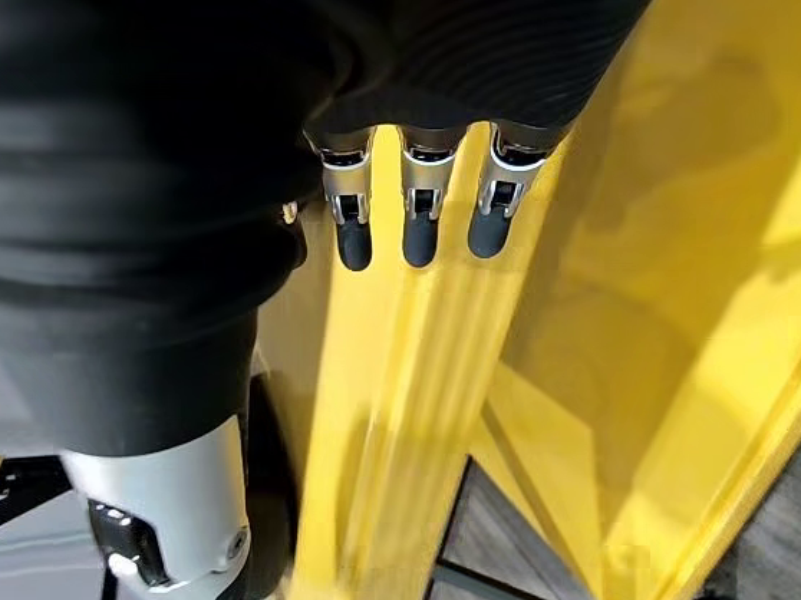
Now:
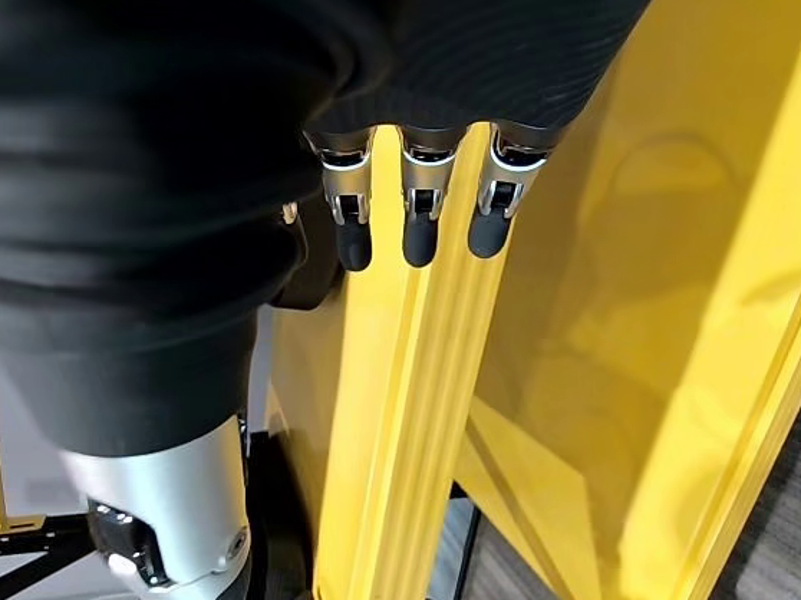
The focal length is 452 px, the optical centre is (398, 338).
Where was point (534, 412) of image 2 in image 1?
[540, 361]
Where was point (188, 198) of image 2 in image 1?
on the gripper
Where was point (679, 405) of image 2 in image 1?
[710, 356]
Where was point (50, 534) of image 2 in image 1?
[10, 477]
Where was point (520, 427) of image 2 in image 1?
[522, 376]
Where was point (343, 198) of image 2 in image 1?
on the gripper
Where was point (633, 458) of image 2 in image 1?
[650, 412]
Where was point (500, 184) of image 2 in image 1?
on the gripper
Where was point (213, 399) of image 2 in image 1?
on the gripper
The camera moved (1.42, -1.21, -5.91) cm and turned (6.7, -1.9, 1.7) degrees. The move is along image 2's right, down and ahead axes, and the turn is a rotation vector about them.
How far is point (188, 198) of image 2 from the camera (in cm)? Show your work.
Match in image 1: it moves with the camera, so can't triangulate
Depth ≈ 5.0 cm
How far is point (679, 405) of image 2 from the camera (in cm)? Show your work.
Match in image 1: (710, 356)
Lens distortion: small
Without the rotation = (710, 356) rotated by (-6.7, 1.9, -1.7) degrees = (737, 401)
Parallax in x = 737 − 679 = 58 px
Pixels from centre = 737 − 398 = 339 px
Depth = (focal length × move right − pixels from centre × move ahead) / parallax = (452 × 1.42 − 339 × (-5.91)) / 58 = (641.84 − (-2003.49)) / 58 = 2645.33 / 58 = 45.6 cm
